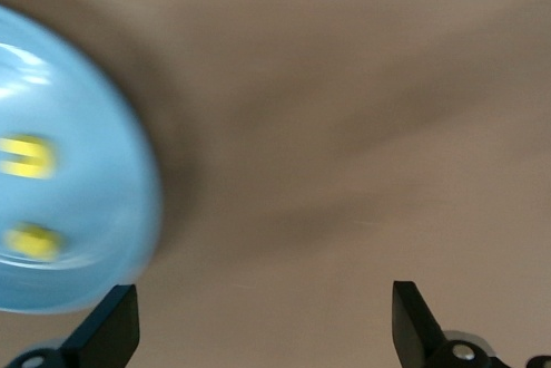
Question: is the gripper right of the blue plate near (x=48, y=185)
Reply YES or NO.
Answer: YES

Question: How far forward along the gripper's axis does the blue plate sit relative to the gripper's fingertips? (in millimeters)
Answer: 94

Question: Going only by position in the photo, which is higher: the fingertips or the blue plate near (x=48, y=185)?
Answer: the blue plate near (x=48, y=185)

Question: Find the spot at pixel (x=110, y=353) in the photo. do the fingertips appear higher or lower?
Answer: higher

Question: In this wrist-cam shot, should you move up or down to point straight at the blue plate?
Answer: up

